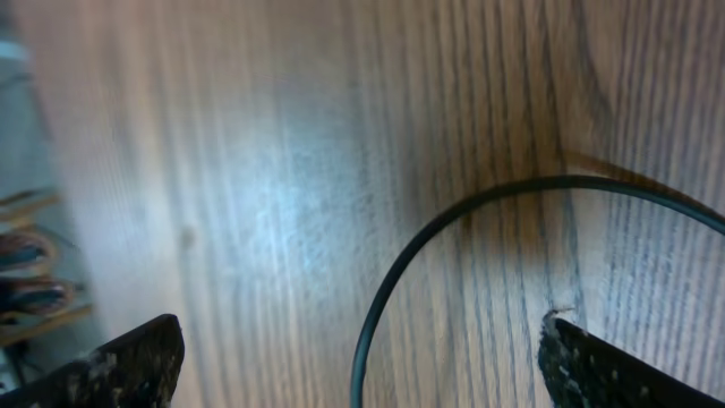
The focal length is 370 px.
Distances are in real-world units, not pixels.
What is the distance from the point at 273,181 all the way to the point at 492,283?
96 millimetres

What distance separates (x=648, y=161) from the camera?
0.375 ft

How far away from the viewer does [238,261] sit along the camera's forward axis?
170mm

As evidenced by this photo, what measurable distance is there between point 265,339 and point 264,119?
0.105m

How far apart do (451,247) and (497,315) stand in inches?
1.28

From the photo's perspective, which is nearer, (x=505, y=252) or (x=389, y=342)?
(x=505, y=252)

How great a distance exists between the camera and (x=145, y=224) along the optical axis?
0.181 m

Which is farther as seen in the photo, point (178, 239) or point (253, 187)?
point (178, 239)

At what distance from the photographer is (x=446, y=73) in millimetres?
124

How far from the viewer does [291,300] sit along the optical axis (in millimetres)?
168

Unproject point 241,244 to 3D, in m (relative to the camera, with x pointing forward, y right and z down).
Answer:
(0.167, -0.056, 0.018)

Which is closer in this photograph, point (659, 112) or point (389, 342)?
point (659, 112)

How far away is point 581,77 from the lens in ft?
0.371

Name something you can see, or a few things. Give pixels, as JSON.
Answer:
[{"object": "cable", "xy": [454, 215]}]

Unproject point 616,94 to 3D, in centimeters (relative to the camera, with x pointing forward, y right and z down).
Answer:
(11.2, 7.8, -3.4)

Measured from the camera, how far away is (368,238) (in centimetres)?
14.9

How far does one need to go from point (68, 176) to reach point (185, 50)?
0.329 feet

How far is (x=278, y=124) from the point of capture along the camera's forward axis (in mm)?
146
